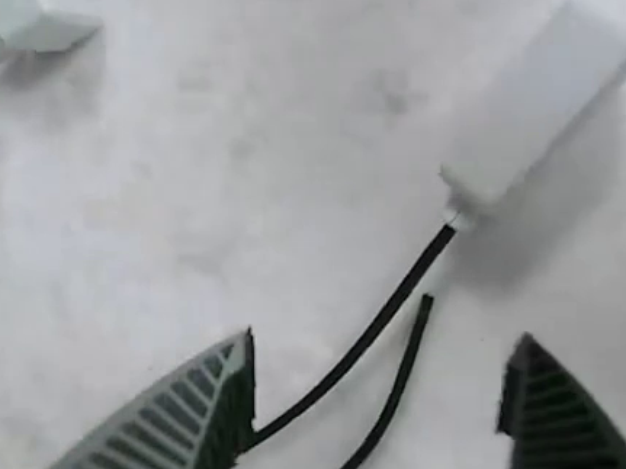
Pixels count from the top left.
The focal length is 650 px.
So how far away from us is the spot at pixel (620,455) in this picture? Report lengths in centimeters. 9.4
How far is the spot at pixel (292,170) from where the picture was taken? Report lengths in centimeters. 19.2
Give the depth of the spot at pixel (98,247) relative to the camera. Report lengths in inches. 8.3
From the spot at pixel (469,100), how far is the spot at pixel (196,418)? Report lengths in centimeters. 11.8
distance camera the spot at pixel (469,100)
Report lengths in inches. 7.0
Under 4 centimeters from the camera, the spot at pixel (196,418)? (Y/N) N
